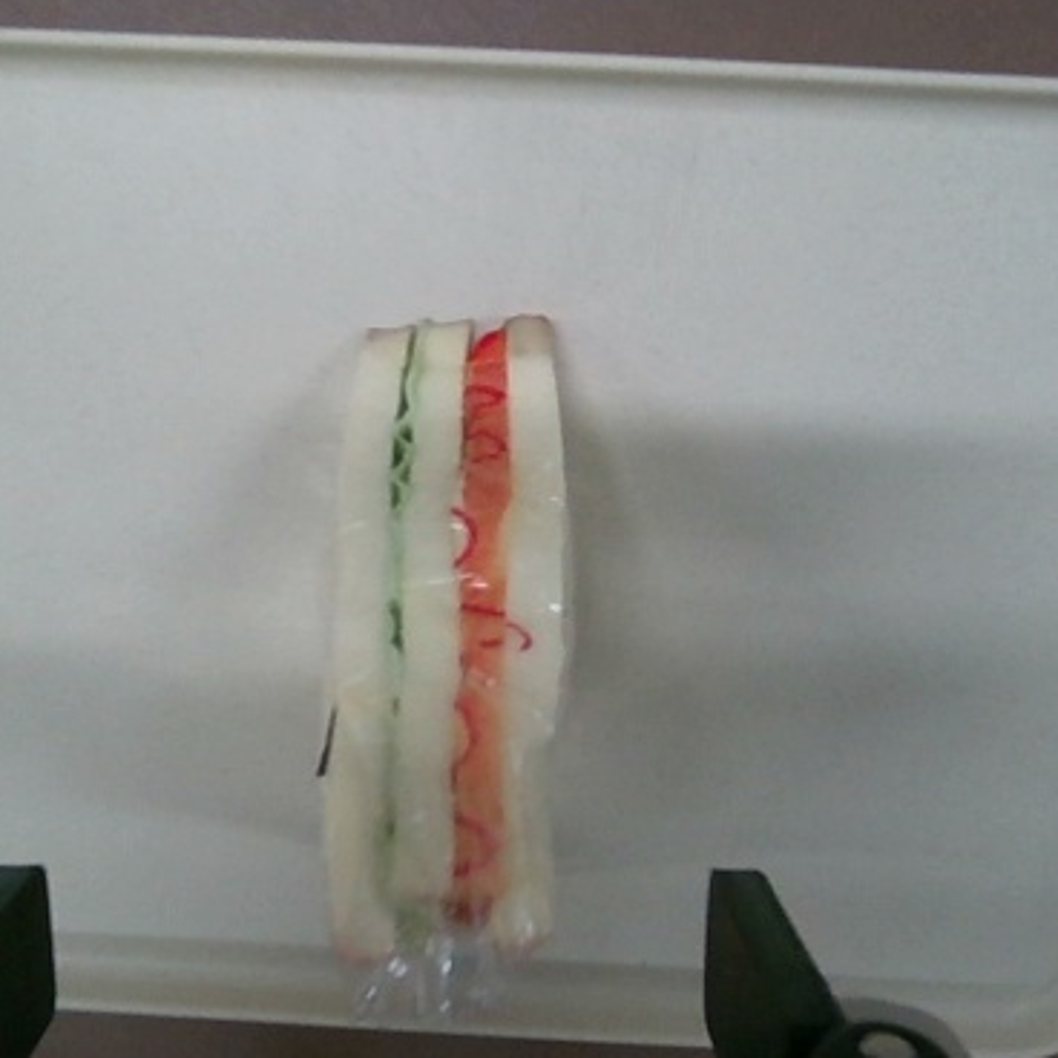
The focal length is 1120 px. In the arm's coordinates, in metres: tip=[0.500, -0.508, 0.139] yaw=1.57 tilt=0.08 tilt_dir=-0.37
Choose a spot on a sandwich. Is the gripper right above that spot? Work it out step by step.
Sandwich: at (449, 639)
Where the gripper would land: (412, 741)
Gap right in the image ≈ 0.006 m
Gap up in the image ≈ 0.017 m
Image right, in the arm's axes = (cos(yaw), sin(yaw)) = (cos(1.57), sin(1.57)) = (0.001, 1.000)
Image up, in the arm's axes = (-sin(yaw), cos(yaw)) = (-1.000, 0.001)
Move = gap right · image right + gap up · image up = 0.006 · (0.001, 1.000) + 0.017 · (-1.000, 0.001) = (-0.017, 0.006) m
New position = tip + move = (0.500, -0.508) + (-0.017, 0.006) = (0.483, -0.502) m
Length of the move = √((-0.017)² + 0.006²) = 0.018 m
Lined up (within 0.02 m)? 0.018 < 0.02, so yes
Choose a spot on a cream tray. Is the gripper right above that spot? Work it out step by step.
Cream tray: at (33, 398)
Where the gripper would land: (412, 741)
Gap right in the image ≈ -0.103 m
Gap up in the image ≈ 0.054 m
Image right, in the arm's axes = (cos(yaw), sin(yaw)) = (cos(1.57), sin(1.57)) = (0.001, 1.000)
Image up, in the arm's axes = (-sin(yaw), cos(yaw)) = (-1.000, 0.001)
Move = gap right · image right + gap up · image up = -0.103 · (0.001, 1.000) + 0.054 · (-1.000, 0.001) = (-0.054, -0.103) m
New position = tip + move = (0.500, -0.508) + (-0.054, -0.103) = (0.446, -0.611) m
Length of the move = √((-0.054)² + (-0.103)²) = 0.116 m
Lined up (within 0.02 m)? 0.116 ≥ 0.02, so no
